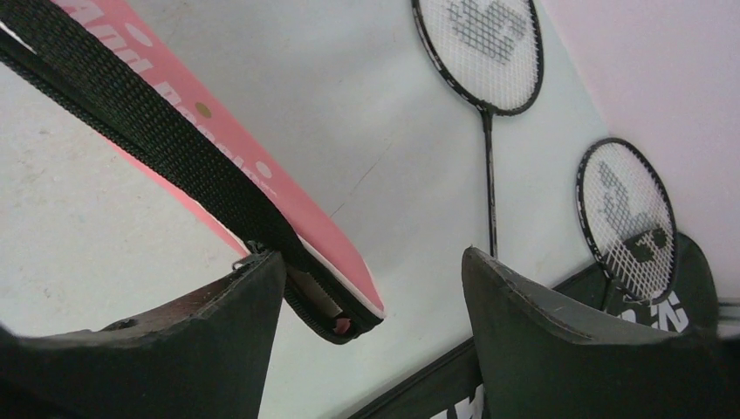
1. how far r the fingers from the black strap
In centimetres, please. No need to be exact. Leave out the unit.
11
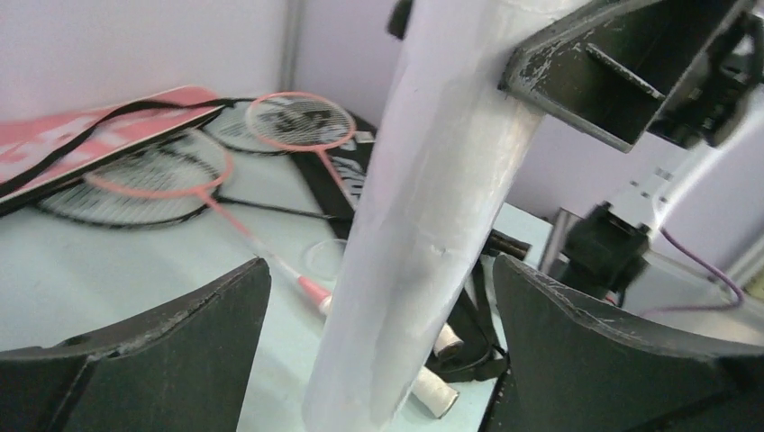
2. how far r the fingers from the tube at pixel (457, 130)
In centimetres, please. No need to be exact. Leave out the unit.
6
